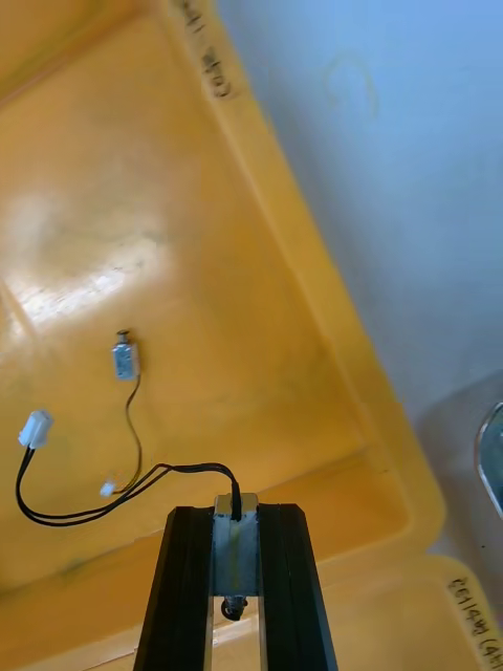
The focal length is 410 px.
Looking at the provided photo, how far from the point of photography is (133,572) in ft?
0.841

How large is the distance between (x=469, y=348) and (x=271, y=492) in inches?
5.78

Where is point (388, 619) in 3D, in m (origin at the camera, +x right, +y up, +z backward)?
(0.102, -0.204, -0.282)

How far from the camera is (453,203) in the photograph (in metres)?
0.216

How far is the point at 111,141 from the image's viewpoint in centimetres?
21.6

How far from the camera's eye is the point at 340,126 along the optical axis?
0.209 meters

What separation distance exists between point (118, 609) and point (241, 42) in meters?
0.312

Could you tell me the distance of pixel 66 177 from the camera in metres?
0.222

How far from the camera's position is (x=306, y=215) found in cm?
15.6

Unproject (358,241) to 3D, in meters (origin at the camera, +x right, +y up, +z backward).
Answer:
(0.064, 0.045, -0.224)

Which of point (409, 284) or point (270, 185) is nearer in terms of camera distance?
point (270, 185)

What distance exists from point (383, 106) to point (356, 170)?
33 millimetres

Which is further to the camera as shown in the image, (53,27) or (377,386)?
(53,27)

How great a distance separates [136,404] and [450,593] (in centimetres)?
19.2

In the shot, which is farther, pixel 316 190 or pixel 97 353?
pixel 97 353

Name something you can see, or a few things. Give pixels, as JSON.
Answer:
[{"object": "black cable", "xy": [110, 506]}]

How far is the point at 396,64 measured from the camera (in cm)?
20.1

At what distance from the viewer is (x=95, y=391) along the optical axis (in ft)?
0.830
